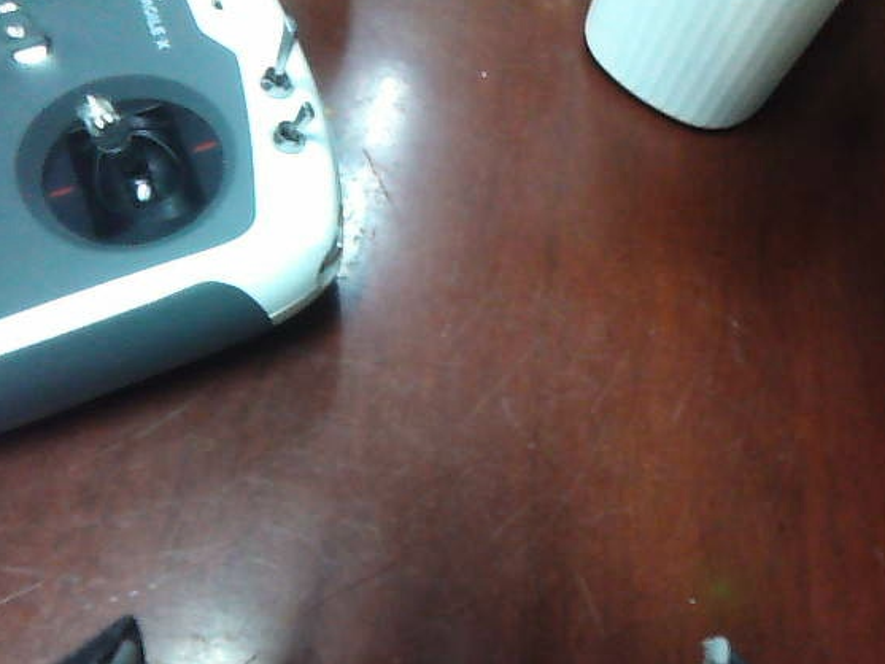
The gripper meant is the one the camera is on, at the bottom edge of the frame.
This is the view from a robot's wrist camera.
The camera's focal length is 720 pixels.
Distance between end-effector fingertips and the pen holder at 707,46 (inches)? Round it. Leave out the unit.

10

